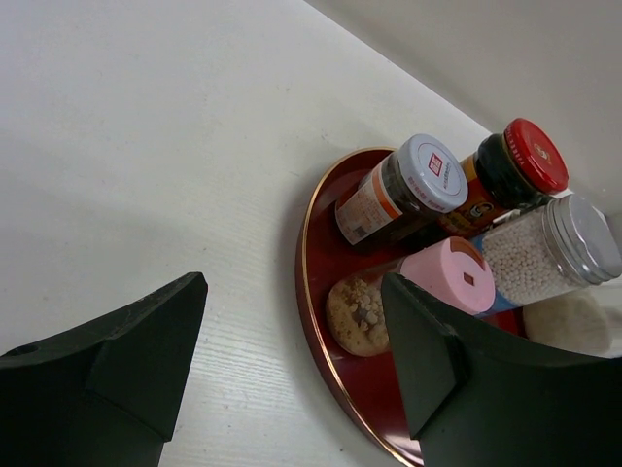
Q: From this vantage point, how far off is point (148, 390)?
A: 9.7 cm
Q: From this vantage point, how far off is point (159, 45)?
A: 31.2 cm
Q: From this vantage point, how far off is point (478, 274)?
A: 22.2 cm
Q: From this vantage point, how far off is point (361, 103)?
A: 43.7 cm
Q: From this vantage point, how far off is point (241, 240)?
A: 27.7 cm
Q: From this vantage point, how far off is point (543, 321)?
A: 39.2 cm
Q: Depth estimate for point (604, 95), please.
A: 55.6 cm
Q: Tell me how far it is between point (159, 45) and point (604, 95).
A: 61.8 cm
